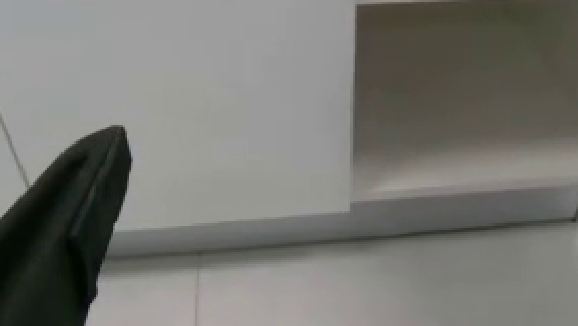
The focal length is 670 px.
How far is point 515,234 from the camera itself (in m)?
0.97

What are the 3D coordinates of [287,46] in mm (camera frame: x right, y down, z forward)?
(0, -120, 705)

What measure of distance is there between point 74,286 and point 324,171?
0.72 m

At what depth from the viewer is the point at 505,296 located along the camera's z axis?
34.87 inches

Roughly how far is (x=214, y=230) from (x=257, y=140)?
0.21 m

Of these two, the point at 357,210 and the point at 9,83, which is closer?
the point at 9,83

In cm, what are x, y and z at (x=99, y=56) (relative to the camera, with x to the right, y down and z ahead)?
(-19.3, -10.9, 71.2)

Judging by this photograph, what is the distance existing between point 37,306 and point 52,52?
0.67m

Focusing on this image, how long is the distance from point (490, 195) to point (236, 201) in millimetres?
372

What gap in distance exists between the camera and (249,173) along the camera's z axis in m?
0.81

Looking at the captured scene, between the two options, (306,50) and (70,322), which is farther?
(306,50)

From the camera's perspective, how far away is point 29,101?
0.75 metres

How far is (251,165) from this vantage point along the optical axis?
0.80 meters

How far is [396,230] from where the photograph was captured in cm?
97.5

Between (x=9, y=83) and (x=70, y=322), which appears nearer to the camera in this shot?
(x=70, y=322)

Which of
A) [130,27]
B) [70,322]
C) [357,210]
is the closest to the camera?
[70,322]

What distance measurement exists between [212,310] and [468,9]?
2.216 ft

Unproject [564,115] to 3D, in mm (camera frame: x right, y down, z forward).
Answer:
(412, -70, 972)

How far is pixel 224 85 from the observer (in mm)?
732

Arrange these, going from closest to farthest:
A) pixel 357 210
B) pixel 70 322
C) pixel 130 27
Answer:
1. pixel 70 322
2. pixel 130 27
3. pixel 357 210

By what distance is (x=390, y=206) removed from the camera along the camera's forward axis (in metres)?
0.94

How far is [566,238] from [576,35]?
29.8cm

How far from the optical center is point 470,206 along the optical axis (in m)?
0.96
